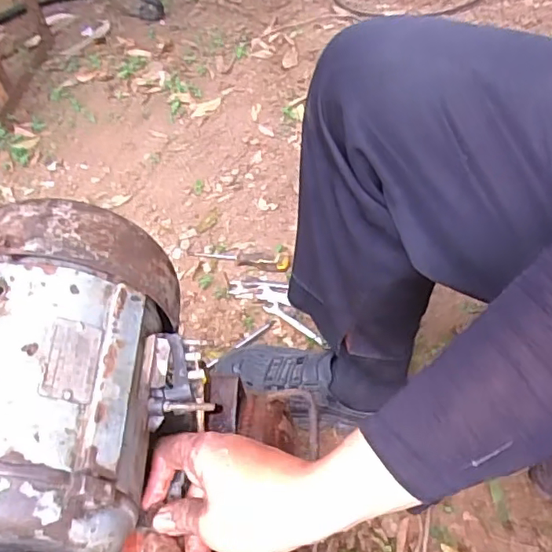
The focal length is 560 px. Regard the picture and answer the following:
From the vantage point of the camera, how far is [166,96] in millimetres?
1265

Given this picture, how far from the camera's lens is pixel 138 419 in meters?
0.357

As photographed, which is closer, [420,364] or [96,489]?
[96,489]

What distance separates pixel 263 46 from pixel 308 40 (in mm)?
110

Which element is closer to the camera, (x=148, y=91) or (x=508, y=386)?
(x=508, y=386)

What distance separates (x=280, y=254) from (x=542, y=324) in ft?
2.292

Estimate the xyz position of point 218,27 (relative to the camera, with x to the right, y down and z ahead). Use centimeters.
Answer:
(-14.3, -62.0, 143.9)

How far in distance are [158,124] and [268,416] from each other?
34.39 inches

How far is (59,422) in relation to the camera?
0.997 ft

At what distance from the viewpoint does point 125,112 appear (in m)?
1.241

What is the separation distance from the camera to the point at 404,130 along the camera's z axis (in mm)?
424

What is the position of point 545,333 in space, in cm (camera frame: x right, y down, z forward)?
(14.5, 3.1, 30.1)

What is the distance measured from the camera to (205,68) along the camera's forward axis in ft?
4.355

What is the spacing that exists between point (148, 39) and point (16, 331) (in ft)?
4.147

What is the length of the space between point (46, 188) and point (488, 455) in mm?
1021

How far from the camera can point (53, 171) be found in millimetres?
1145

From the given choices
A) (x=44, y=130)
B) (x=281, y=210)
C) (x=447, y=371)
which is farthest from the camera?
(x=44, y=130)

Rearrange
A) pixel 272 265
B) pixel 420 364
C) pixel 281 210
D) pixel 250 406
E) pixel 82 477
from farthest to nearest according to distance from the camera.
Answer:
pixel 281 210 > pixel 272 265 > pixel 420 364 > pixel 250 406 > pixel 82 477

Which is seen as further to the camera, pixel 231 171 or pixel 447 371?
pixel 231 171

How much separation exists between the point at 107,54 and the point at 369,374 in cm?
106.8

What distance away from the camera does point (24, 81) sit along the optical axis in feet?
4.260

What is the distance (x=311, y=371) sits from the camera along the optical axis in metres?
0.755

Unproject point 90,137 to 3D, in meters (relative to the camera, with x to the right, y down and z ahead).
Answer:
(-0.390, -0.291, 1.194)
